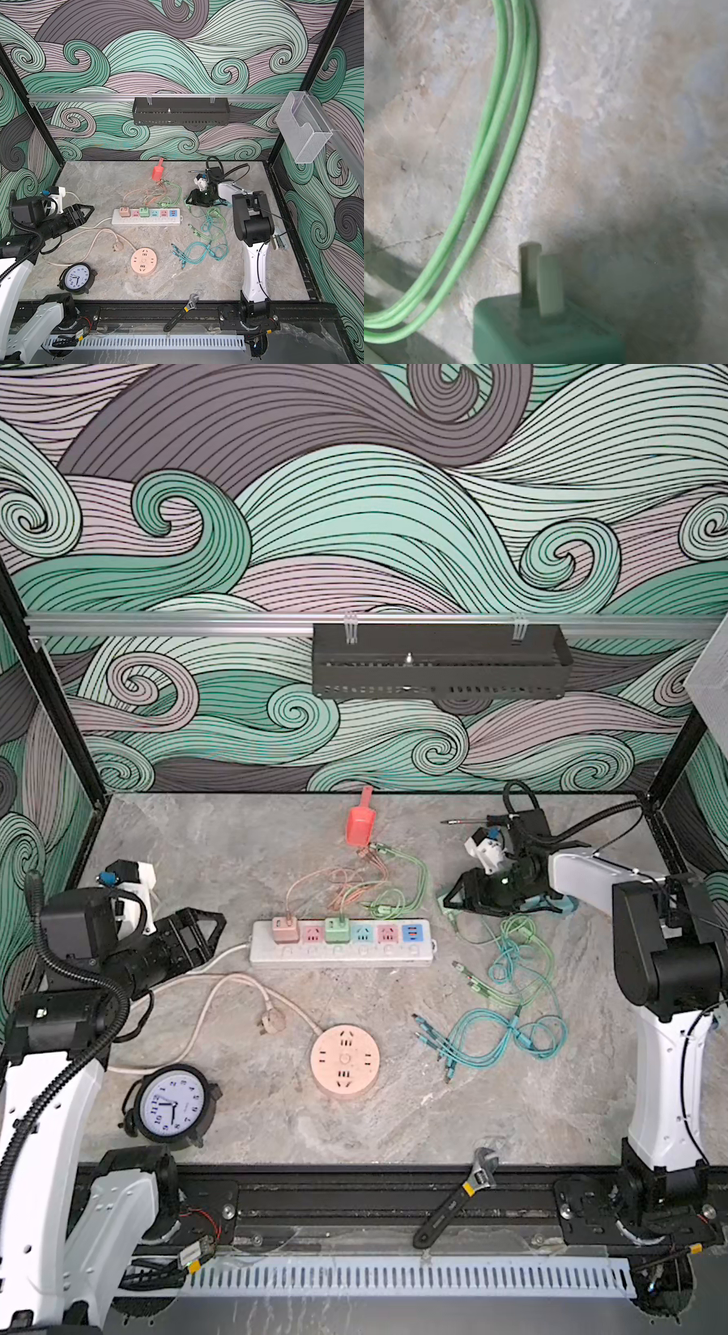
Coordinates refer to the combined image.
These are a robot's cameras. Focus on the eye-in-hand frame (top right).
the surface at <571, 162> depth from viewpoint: 11 cm
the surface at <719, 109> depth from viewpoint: 8 cm
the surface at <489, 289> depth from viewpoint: 13 cm
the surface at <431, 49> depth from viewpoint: 15 cm
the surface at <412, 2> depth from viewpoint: 15 cm
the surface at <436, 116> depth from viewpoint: 14 cm
